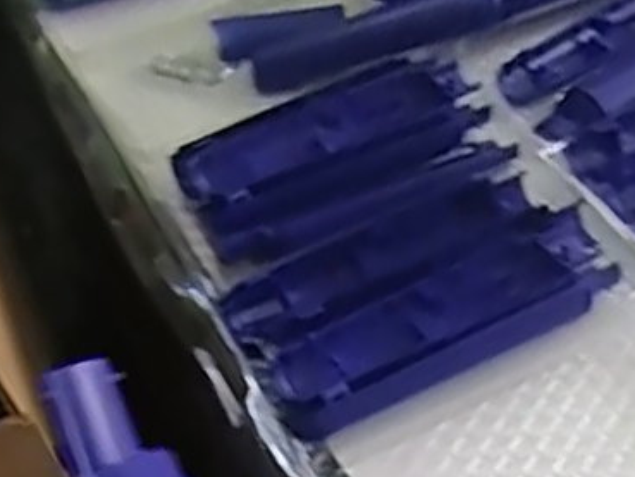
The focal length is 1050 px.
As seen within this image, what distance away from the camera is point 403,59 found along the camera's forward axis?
0.607m

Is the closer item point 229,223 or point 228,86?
point 229,223

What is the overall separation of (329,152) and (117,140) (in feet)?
0.394

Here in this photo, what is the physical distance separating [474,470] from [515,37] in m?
0.283

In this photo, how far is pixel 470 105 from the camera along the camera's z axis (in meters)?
0.586

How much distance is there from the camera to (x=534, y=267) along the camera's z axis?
0.504m

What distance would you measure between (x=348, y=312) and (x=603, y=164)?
170 mm

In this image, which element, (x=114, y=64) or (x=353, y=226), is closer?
(x=353, y=226)

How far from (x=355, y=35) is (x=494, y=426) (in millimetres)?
266

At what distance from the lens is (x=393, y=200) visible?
54.1cm

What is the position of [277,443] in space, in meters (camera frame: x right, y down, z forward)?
(-0.017, 0.087, 0.447)

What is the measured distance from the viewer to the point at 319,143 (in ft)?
1.854

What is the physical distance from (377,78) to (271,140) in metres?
0.081

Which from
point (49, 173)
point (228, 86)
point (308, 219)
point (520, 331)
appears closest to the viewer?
point (520, 331)

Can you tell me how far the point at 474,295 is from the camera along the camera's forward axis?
49.1cm

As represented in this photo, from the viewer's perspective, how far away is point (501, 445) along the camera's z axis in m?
0.468

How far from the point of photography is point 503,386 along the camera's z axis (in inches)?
19.14

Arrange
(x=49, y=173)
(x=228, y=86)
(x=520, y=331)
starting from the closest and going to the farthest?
(x=520, y=331) < (x=228, y=86) < (x=49, y=173)

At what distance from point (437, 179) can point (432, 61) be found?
9.0cm

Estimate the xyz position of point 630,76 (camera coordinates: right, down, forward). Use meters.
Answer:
(0.183, -0.094, 0.608)

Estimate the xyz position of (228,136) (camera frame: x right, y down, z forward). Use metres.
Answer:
(-0.048, -0.054, 0.561)

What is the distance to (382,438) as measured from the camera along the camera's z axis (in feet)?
1.567

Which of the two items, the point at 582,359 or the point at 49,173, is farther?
the point at 49,173
